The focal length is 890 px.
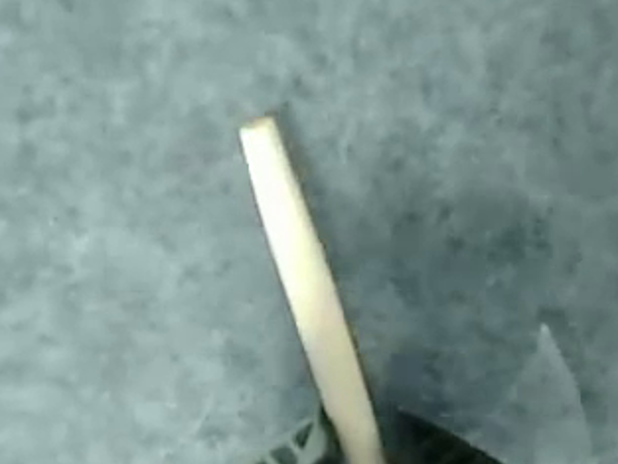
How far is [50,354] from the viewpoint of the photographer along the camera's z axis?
0.112 meters

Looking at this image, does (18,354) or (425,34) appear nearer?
(425,34)

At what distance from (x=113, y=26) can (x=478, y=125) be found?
0.038 m

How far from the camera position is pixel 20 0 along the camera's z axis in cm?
9.4

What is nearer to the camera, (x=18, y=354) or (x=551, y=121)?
(x=551, y=121)

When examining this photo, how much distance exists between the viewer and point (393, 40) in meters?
0.091

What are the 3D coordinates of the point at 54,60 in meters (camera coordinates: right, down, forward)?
(-0.026, -0.017, 0.096)

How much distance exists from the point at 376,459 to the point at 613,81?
0.184 ft

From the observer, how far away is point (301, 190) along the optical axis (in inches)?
3.93

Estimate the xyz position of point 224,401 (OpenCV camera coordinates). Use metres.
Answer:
(-0.011, 0.021, 0.113)

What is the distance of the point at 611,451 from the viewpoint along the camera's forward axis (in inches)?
4.33

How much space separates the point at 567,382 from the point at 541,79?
0.038 metres

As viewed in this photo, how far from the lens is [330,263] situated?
10.3 centimetres

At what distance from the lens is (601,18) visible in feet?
0.285

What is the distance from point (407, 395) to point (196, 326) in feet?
0.090

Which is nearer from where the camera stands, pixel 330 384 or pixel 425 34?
pixel 425 34

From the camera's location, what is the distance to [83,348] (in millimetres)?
111

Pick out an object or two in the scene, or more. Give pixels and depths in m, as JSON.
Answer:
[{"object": "chopstick", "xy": [295, 239], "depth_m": 0.102}]
